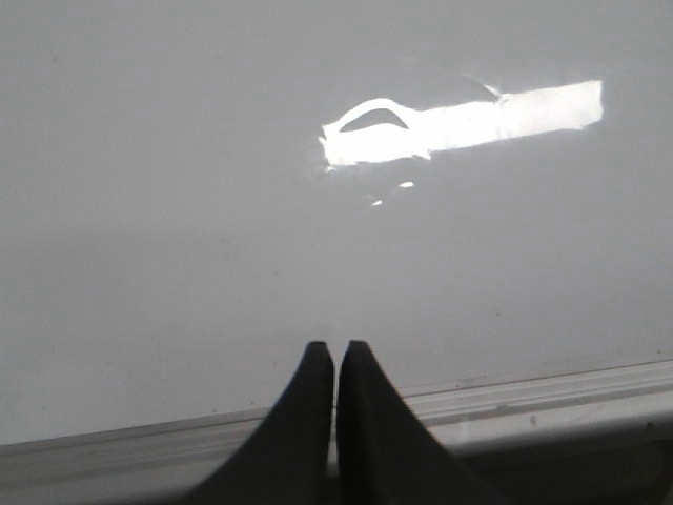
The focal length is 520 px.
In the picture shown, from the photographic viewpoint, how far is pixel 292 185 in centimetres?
16.3

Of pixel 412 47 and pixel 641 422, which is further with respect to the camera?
pixel 412 47

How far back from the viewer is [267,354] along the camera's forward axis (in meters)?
0.149

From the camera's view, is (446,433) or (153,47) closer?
(446,433)

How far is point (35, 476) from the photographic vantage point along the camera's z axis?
12.9 cm

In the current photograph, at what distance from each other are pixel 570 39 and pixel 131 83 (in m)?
0.148

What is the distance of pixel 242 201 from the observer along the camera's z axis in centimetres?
16.1

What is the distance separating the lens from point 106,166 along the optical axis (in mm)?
161

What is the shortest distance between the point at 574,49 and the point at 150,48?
143mm

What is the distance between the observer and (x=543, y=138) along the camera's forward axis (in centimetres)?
17.0

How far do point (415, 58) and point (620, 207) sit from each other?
82mm

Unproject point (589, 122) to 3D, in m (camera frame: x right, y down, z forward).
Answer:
(0.083, -0.036, 0.172)

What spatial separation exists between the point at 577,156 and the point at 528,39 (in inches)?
1.78

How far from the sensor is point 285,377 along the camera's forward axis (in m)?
0.147

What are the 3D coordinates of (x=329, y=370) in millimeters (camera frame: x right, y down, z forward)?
(-1, 26, 97)

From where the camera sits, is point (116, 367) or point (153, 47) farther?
point (153, 47)

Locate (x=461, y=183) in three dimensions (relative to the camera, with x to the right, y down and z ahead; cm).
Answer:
(3.9, -1.5, 16.5)

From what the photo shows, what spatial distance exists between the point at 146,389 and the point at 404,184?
0.097m

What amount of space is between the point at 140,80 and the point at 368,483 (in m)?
0.147

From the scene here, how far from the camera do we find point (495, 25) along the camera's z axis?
181mm

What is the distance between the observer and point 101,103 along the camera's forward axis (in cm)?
16.6
